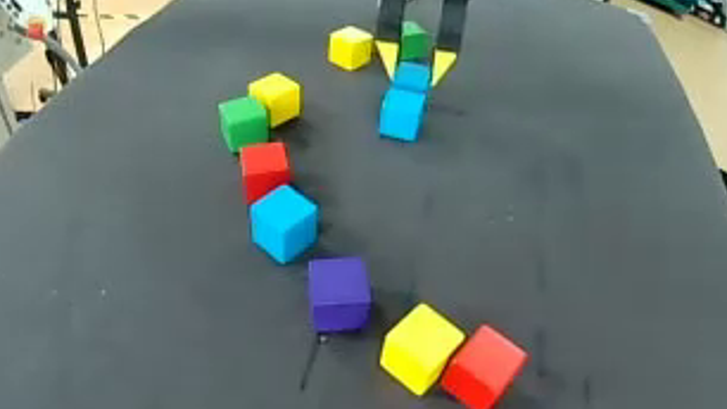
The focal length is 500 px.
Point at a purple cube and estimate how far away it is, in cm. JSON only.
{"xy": [338, 279], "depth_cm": 26.7}
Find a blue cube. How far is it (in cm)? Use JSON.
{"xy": [281, 215], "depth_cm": 29.1}
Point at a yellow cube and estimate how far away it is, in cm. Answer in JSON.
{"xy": [419, 345], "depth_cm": 24.9}
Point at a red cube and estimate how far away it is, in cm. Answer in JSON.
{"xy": [476, 376], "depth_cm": 24.2}
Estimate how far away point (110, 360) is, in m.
0.246
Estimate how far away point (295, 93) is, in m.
0.381
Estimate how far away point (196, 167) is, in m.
0.349
